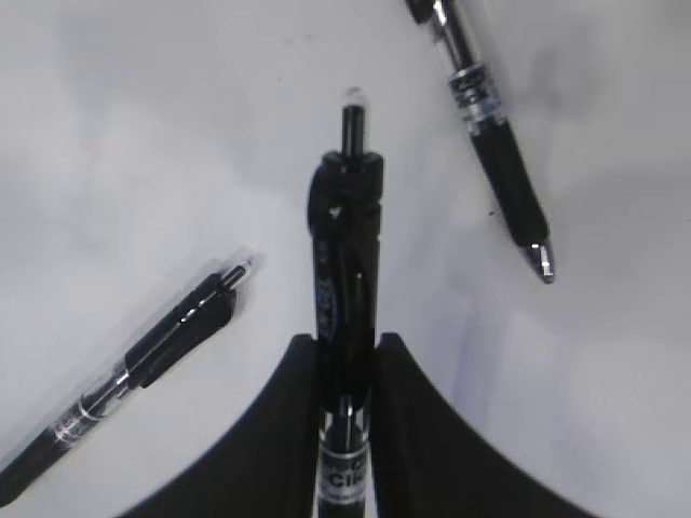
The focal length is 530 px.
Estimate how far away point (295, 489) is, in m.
0.068
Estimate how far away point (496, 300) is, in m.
0.180
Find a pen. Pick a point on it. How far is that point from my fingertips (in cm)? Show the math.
Where the fingertips would meet: pixel (342, 349), depth ≈ 12.1 cm
Pen: pixel (471, 83), depth ≈ 15.3 cm
Forward = object depth - fingertip depth = 15.3 - 12.1 = 3.2 cm
Right of the fingertips ≈ 3.7 cm
Down from the fingertips ≈ -7.0 cm
Total distance = √(forward² + right² + down²) = √(3.2² + 3.7² + (-7.0)²) = 8.5 cm
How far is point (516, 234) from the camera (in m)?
0.166
